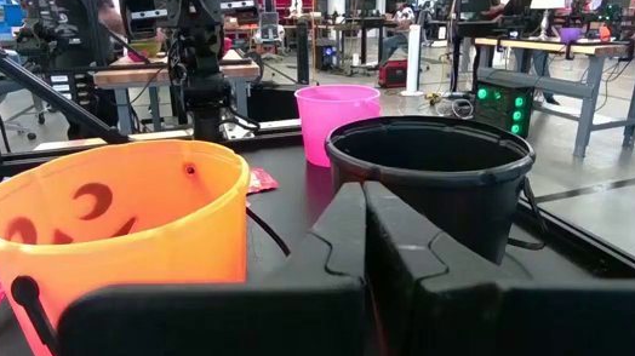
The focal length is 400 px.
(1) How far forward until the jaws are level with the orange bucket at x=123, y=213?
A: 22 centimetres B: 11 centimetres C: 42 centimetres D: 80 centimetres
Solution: A
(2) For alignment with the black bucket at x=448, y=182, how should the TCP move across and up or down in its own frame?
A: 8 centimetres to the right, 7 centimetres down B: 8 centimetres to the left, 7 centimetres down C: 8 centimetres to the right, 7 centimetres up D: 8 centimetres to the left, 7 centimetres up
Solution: A
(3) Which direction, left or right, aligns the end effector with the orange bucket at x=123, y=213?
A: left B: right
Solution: A
